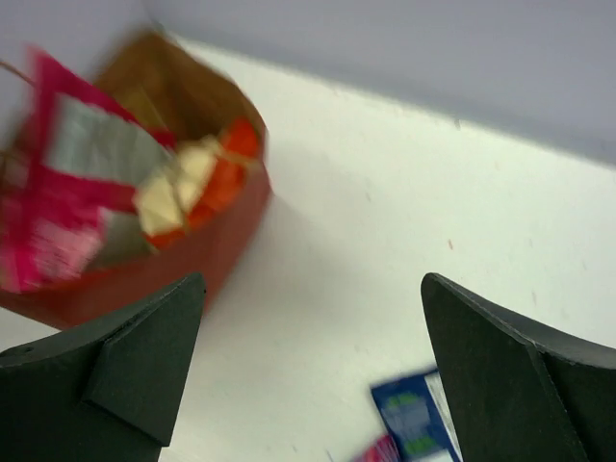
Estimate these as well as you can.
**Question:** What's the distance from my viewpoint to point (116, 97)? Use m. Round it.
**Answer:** Around 0.40 meters.

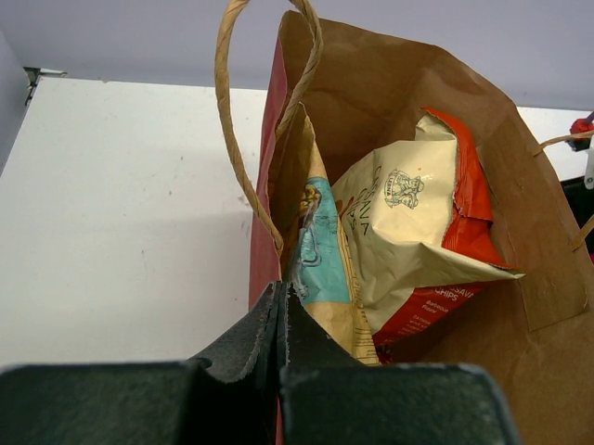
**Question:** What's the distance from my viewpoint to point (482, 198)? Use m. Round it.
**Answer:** Around 0.26 meters.

